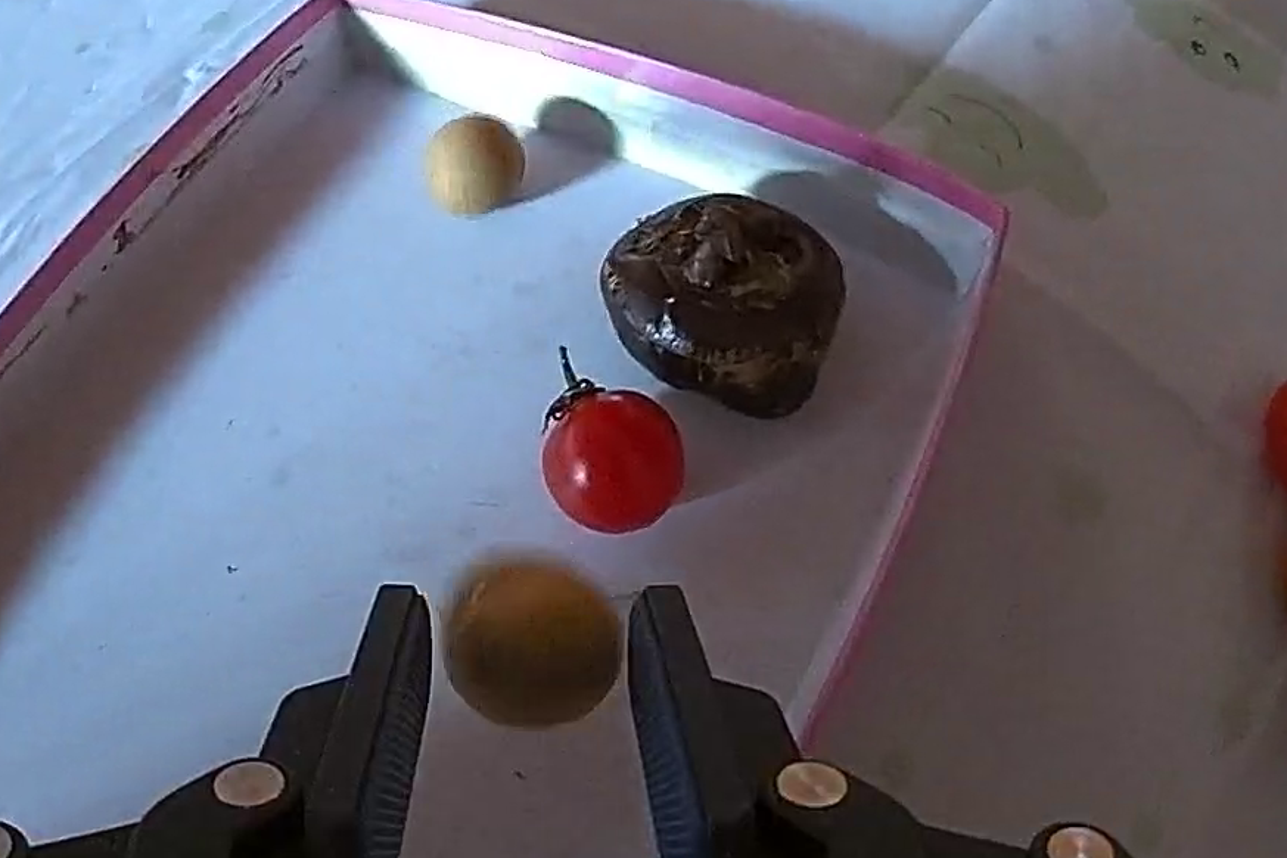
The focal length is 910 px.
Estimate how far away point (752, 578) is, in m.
0.166
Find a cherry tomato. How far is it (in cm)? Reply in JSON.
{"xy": [611, 463], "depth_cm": 15.9}
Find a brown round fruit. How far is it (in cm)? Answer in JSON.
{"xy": [534, 643], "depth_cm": 10.6}
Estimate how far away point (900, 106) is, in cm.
22.6
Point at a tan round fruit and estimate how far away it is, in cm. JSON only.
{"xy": [475, 168], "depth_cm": 20.4}
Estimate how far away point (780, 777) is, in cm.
7.7
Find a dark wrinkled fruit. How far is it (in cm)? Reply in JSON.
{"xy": [726, 301], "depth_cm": 16.8}
